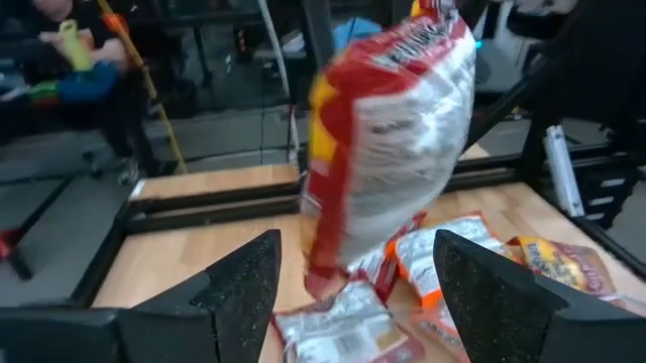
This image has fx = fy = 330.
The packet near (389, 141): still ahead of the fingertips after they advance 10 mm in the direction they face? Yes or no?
Yes.
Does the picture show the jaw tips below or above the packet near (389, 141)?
Below.
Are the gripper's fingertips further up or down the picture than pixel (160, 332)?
Up.
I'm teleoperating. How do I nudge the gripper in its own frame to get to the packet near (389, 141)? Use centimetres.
right: 1.3, up: 2.9, forward: 2.3
